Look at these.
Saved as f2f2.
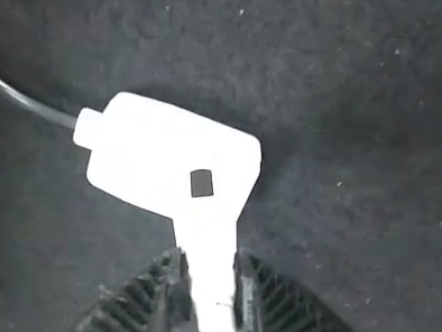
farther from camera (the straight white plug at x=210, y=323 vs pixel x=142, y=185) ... pixel x=142, y=185
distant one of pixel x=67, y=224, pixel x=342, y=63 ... pixel x=67, y=224
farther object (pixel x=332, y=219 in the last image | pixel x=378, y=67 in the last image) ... pixel x=332, y=219 in the last image
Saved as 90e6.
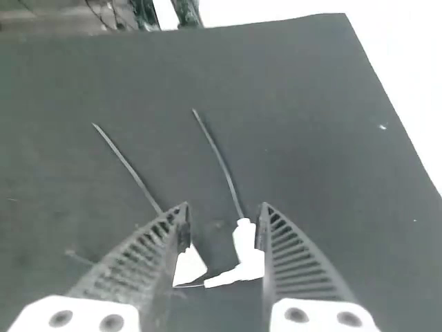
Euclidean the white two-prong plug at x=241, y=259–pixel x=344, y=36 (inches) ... 12.2
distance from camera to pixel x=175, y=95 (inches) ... 13.6
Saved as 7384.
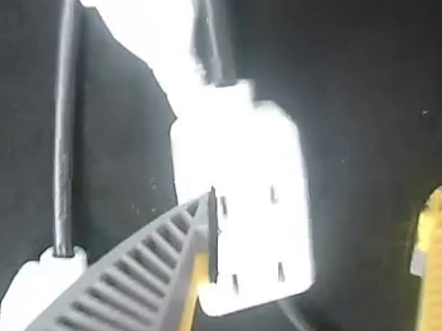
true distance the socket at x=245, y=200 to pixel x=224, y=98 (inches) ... 1.1
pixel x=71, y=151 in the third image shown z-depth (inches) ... 5.9
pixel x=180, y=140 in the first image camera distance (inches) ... 6.0
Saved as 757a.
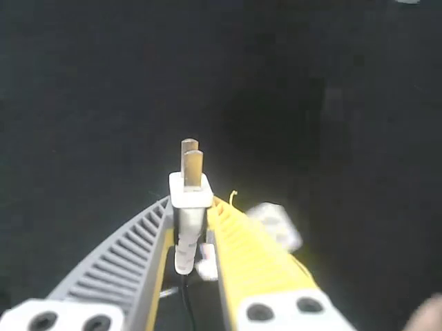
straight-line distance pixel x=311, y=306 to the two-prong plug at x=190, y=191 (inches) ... 2.4
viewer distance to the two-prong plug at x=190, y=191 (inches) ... 4.9
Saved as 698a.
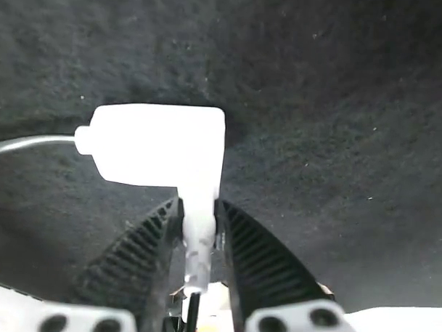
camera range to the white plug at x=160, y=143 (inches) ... 4.6
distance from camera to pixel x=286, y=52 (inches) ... 4.3
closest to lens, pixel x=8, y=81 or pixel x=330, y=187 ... pixel x=8, y=81
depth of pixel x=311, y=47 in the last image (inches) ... 4.2
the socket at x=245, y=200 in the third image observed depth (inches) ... 5.8
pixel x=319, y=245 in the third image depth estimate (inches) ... 6.4
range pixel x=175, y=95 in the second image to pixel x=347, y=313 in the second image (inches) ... 11.8
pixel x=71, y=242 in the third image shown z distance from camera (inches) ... 6.5
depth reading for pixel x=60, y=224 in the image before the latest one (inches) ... 7.8
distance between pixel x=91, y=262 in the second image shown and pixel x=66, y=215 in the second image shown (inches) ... 2.0
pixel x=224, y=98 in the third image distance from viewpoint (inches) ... 5.4
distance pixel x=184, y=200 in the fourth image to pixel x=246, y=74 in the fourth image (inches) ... 5.5
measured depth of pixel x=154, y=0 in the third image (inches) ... 4.9
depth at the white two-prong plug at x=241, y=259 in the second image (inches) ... 11.9
